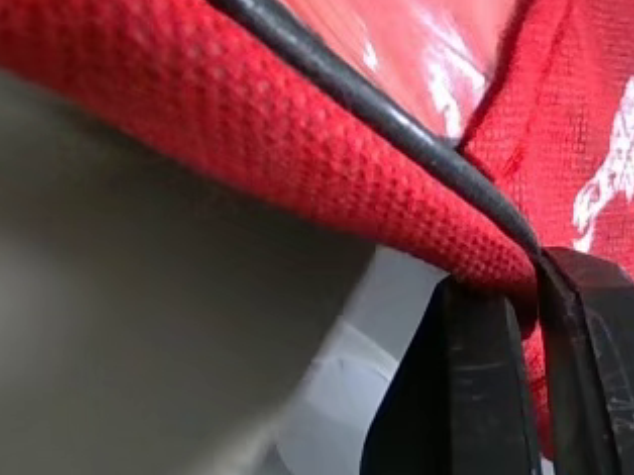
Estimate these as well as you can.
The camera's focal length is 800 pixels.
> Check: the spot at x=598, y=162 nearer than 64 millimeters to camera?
nope
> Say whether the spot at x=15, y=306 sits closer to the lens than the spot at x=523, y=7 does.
yep
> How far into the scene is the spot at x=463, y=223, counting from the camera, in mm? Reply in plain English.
About 74 millimeters.
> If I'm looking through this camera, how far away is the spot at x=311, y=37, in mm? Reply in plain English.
Approximately 61 millimeters.
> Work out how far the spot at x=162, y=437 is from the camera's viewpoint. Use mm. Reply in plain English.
The camera is 84 millimeters from the spot at x=162, y=437.
